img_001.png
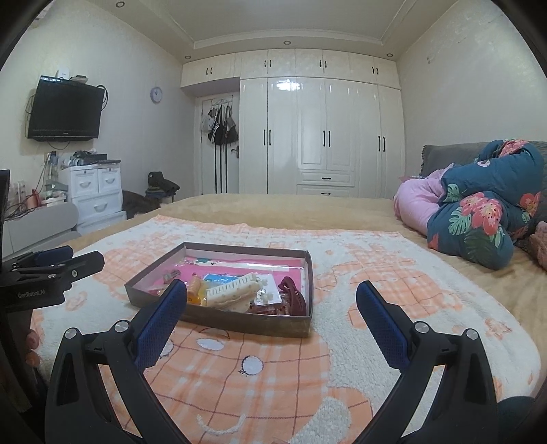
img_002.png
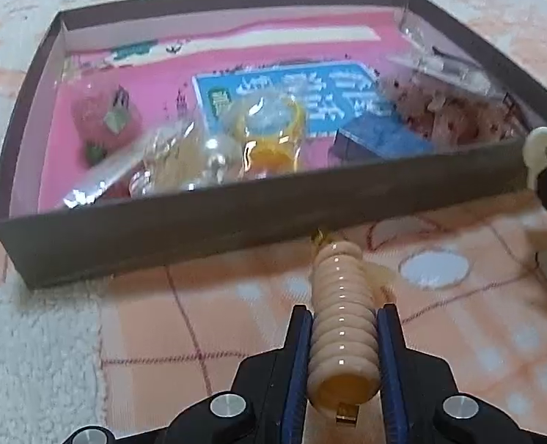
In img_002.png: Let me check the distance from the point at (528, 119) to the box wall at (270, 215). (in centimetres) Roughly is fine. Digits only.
19
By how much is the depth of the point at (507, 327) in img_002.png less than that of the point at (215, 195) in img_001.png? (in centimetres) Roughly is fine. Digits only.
155
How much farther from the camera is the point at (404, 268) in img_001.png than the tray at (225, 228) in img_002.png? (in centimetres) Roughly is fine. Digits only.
24
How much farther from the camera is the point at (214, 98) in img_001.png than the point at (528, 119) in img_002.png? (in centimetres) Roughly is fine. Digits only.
277
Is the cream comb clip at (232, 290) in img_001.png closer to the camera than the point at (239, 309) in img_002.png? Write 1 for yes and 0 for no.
0
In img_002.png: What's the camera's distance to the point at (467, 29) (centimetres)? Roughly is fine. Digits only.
30
